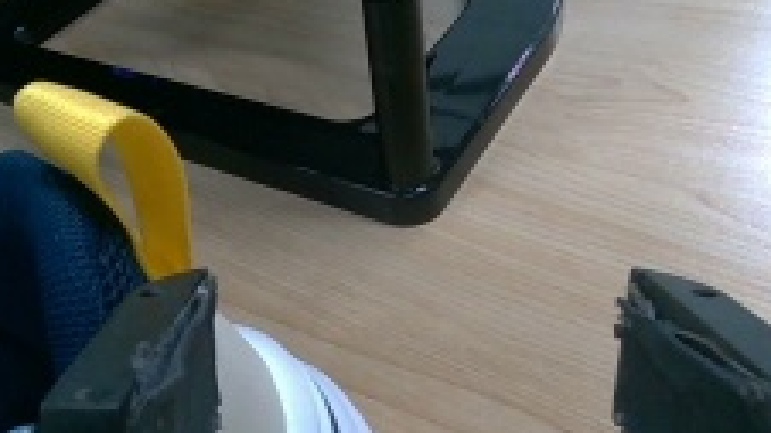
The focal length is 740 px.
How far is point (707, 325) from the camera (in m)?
0.083
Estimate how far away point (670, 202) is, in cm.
23.5
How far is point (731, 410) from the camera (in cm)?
7.5
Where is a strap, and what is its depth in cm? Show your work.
Location: (69, 121)
Edges: (51, 82), (189, 242)
Apparent size = √((189 − 51)² + (242 − 82)²) = 211 px
True size ≈ 3.0 cm
Depth = focal length × true size ÷ apparent size = 740 × 3.0 ÷ 211 = 10.5 cm
